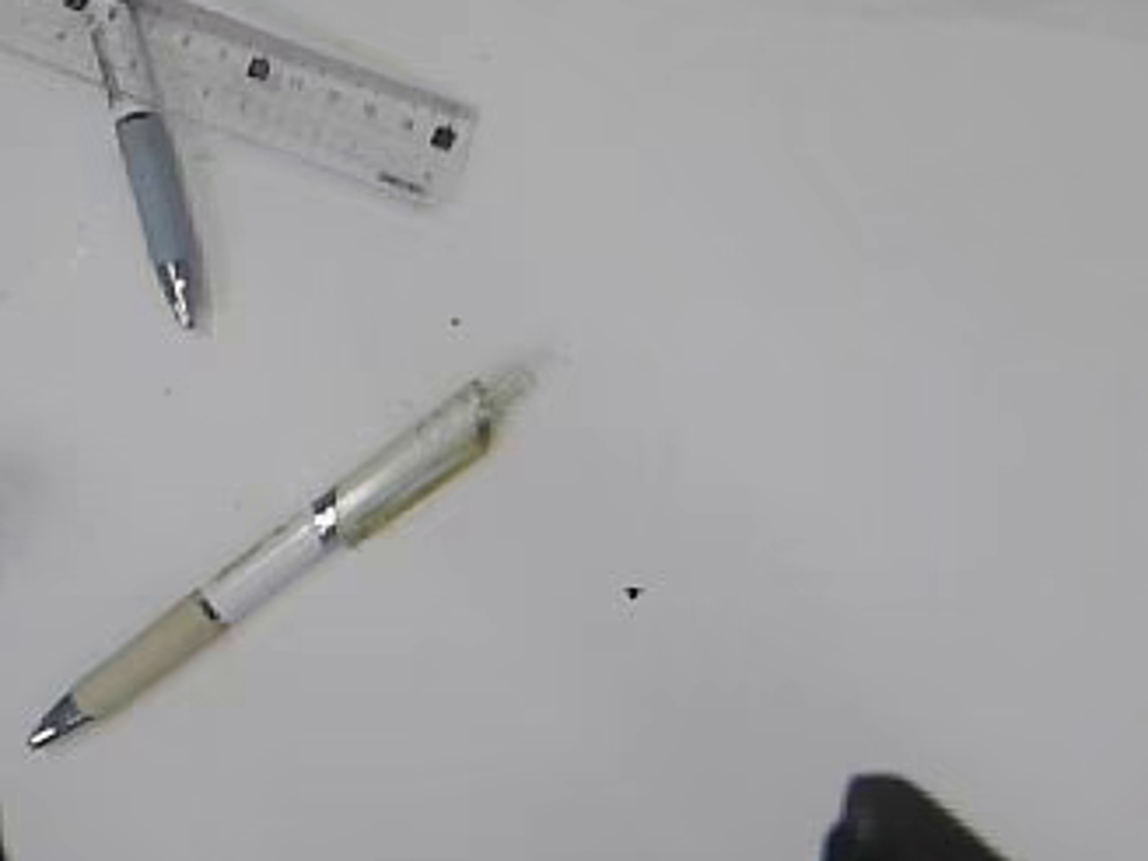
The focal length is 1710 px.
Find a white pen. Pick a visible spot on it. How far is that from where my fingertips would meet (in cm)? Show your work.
Where the fingertips would meet: at (404, 832), depth: about 12.1 cm
White pen: at (449, 435), depth: about 41.4 cm
Ahead = object depth - fingertip depth = 41.4 - 12.1 = 29.3 cm
Right of the fingertips: about 0.8 cm
Down from the fingertips: about -3.4 cm
Straight-line distance = sqrt(ahead^2 + right^2 + down^2) = sqrt(29.3^2 + 0.8^2 + (-3.4)^2) = 29.5 cm
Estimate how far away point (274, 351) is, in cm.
43.2
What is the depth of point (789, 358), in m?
0.415
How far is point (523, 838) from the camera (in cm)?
40.8
